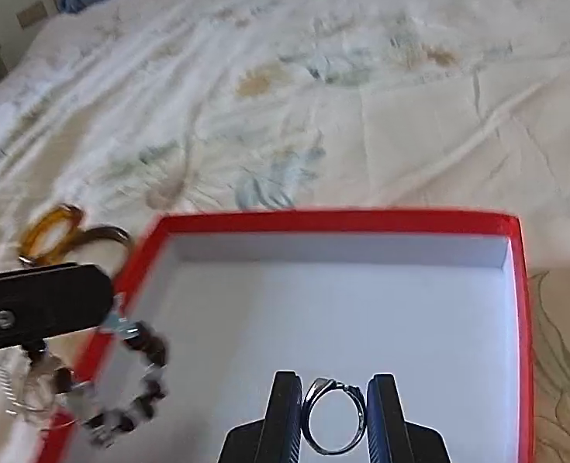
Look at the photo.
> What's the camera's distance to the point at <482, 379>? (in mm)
194 mm
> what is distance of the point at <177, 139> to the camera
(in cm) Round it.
46 cm
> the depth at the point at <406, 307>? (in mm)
234 mm
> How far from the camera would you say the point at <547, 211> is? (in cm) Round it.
25 cm
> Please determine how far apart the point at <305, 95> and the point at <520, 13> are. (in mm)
334 mm
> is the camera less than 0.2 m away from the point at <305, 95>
No
